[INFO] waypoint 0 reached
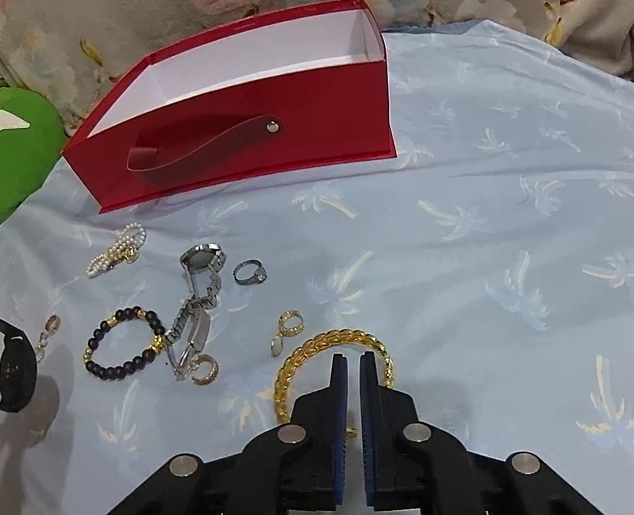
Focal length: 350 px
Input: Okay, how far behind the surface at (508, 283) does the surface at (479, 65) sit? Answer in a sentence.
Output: In this image, the surface at (479, 65) is behind the surface at (508, 283) by roughly 200 mm.
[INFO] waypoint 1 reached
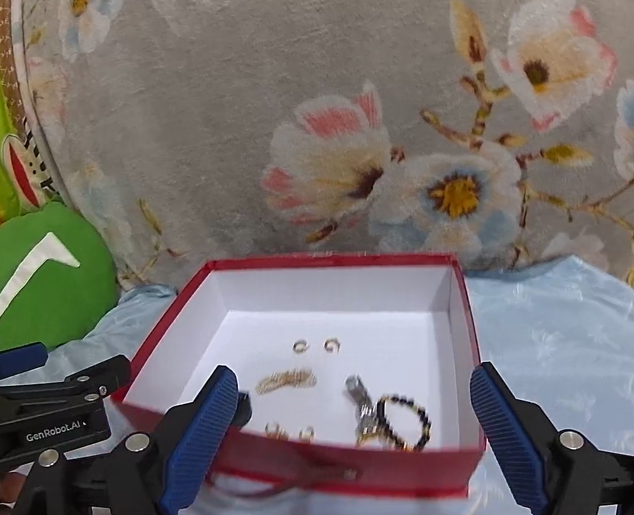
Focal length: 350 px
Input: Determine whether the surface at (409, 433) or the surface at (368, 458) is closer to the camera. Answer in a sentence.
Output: Comparing the surface at (409, 433) with the surface at (368, 458), the nearer to the camera is the surface at (368, 458).
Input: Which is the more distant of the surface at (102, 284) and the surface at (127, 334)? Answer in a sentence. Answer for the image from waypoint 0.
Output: Ranking the surface at (102, 284) and the surface at (127, 334) by depth, the farther comes out as the surface at (102, 284).
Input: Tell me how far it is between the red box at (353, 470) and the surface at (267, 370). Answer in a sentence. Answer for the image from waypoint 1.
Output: The estimated distance from the surface at (267, 370) to the red box at (353, 470) is 191 mm.
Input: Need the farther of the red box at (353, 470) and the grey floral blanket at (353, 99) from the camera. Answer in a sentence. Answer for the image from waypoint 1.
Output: Between the red box at (353, 470) and the grey floral blanket at (353, 99), the object deeper in the scene is the grey floral blanket.
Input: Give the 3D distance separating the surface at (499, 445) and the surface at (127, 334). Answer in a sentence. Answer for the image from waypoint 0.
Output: Taking depth into account, the surface at (499, 445) and the surface at (127, 334) are 230 mm apart.
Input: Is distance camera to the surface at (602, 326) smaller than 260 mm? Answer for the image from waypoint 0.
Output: yep
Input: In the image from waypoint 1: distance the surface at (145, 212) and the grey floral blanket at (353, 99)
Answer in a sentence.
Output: The distance from the surface at (145, 212) to the grey floral blanket at (353, 99) is 379 mm.
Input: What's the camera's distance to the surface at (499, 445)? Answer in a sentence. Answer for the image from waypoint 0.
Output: In camera coordinates, the surface at (499, 445) has a depth of 122 mm.
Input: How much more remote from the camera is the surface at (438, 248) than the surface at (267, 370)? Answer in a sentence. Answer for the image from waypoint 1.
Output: Along the optical axis, the surface at (438, 248) is offset behind the surface at (267, 370) by 83 mm.
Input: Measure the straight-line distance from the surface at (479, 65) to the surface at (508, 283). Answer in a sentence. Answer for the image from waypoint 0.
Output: Going straight from the surface at (479, 65) to the surface at (508, 283) covers 355 mm.
